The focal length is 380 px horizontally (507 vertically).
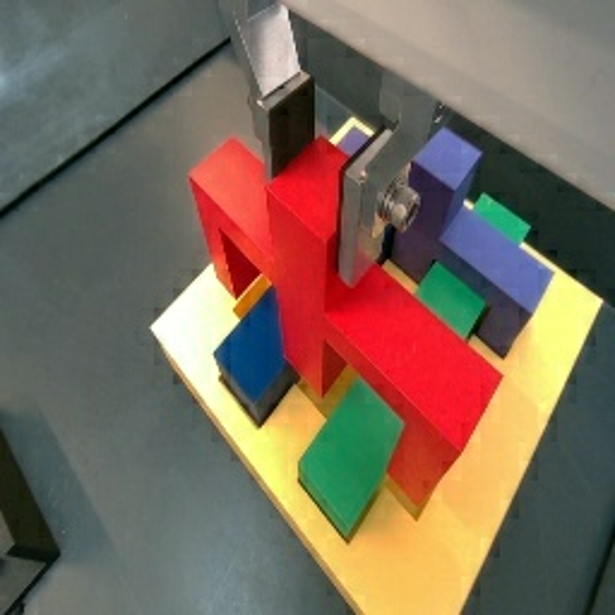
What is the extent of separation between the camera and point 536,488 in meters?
0.267

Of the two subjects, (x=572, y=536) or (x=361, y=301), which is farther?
(x=572, y=536)

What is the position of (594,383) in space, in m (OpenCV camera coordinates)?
(0.235, 0.046, 0.297)

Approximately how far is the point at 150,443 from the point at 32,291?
170 mm

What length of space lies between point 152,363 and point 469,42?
0.302 meters

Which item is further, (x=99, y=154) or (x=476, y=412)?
(x=99, y=154)

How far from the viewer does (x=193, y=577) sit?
25.2cm

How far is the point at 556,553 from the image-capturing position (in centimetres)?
25.1

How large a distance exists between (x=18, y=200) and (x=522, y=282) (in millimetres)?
468

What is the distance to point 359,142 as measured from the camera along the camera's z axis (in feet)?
0.902

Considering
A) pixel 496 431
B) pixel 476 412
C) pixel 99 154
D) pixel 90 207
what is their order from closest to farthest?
pixel 476 412
pixel 496 431
pixel 90 207
pixel 99 154

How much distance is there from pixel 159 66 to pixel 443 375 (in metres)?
0.446

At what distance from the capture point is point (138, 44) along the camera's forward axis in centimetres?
43.5

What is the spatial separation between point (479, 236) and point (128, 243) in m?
0.309

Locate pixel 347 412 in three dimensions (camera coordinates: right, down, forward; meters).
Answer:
(0.026, 0.044, 0.211)

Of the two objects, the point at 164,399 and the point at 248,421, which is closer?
the point at 248,421

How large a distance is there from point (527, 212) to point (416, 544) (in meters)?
0.264

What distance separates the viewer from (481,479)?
0.220 meters

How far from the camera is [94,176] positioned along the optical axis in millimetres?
402

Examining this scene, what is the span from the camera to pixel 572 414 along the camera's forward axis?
288mm

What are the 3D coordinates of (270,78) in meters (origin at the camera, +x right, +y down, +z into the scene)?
(-0.010, -0.059, 0.129)

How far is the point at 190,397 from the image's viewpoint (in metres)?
0.301

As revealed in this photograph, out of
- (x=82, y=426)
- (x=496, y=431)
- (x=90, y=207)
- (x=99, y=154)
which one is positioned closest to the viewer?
(x=496, y=431)
